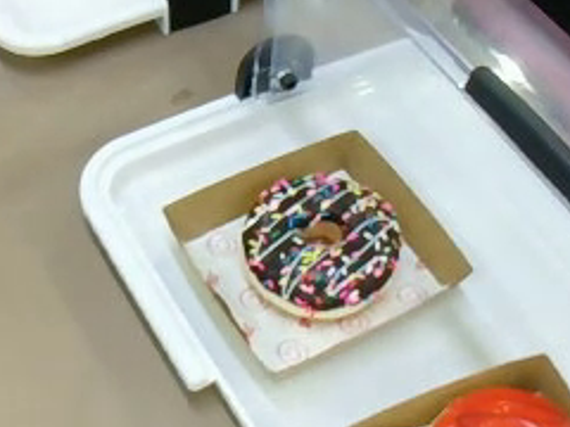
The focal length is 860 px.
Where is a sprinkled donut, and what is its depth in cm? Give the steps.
Position in the image: (321, 236)
Edge pixels: (243, 246), (400, 246)
Span in the image = 400 - 243 = 157 px
True span ~ 9.1 cm
Depth = focal length * true span / span in the image = 860 * 9.1 / 157 = 49.8 cm
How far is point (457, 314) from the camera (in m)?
0.521
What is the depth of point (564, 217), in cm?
57.2
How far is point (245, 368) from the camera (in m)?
0.477
